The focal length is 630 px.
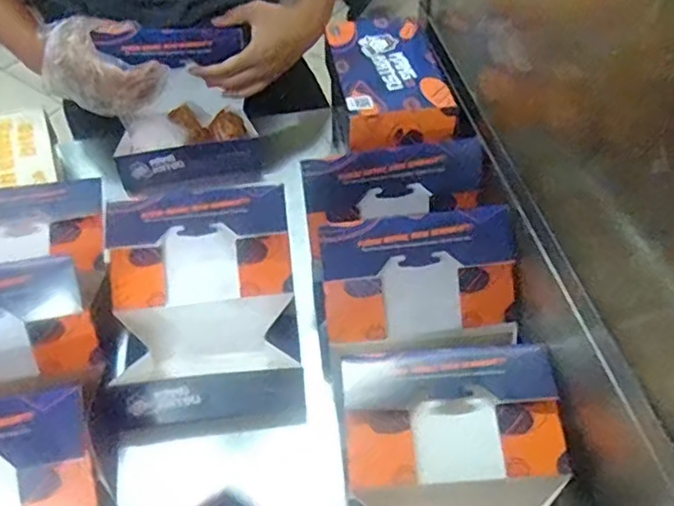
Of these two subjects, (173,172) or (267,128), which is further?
(267,128)

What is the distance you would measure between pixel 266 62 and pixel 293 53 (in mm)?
41

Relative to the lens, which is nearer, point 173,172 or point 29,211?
point 29,211

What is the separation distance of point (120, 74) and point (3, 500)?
470mm

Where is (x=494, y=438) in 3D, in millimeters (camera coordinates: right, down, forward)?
(127, 149, 514)

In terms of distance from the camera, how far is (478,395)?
526 mm

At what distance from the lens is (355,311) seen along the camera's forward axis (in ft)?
1.905

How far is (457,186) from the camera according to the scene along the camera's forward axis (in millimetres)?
636

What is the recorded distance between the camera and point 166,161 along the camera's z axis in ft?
2.594

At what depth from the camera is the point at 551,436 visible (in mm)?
516

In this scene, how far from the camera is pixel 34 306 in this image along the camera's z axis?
0.536 m

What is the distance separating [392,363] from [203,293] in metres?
0.200

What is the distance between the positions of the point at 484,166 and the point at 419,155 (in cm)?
7.0

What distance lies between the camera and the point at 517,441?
51.5 centimetres

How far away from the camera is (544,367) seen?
54.6 cm

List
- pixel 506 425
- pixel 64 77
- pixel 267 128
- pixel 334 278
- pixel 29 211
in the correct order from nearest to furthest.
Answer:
1. pixel 506 425
2. pixel 334 278
3. pixel 29 211
4. pixel 64 77
5. pixel 267 128

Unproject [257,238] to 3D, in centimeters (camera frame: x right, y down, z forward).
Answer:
(-7.8, -1.4, 62.2)

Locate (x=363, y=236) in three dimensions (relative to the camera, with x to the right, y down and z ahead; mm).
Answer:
(24, -15, 575)

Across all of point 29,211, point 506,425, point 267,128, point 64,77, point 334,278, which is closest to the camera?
point 506,425

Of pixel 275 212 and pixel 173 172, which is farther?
pixel 173 172

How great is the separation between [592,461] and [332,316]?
0.808ft

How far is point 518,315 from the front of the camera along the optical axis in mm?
604

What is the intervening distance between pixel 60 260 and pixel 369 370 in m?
0.277
